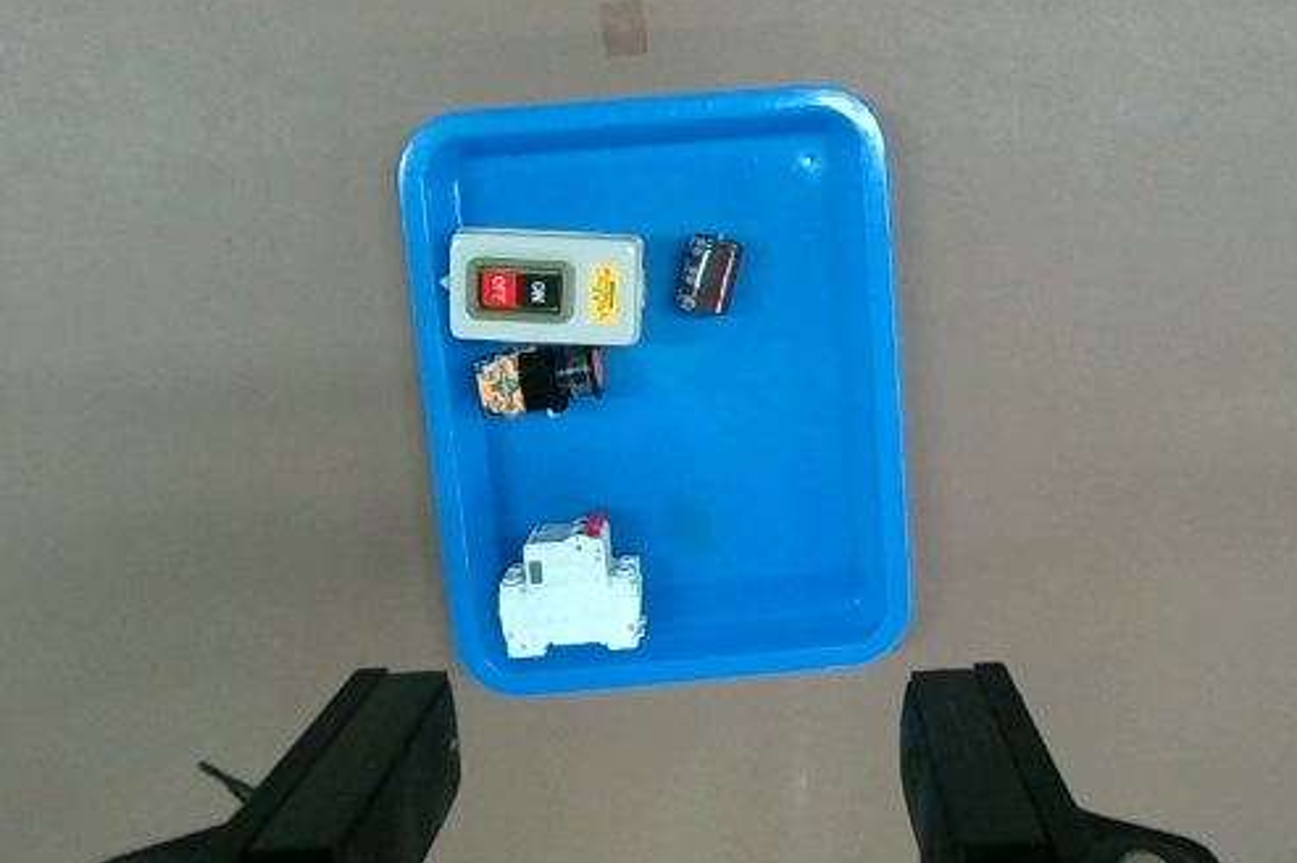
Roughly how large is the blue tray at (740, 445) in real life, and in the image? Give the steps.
Actual size ≈ 32.9 cm
Opposite edges: (635, 100), (687, 676)
Size in the image = √((687 - 635)² + (676 - 100)²) = 578 px
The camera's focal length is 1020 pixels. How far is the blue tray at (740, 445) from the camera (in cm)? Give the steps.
Distance from the camera = focal length · actual size / size in the image = 1020 · 32.9 / 578 = 58.1 cm
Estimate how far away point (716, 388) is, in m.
0.60
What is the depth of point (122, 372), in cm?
58.3
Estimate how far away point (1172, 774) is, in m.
0.65
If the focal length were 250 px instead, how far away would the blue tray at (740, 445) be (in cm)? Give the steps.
Distance from the camera = focal length · actual size / size in the image = 250 · 32.9 / 578 = 14.2 cm
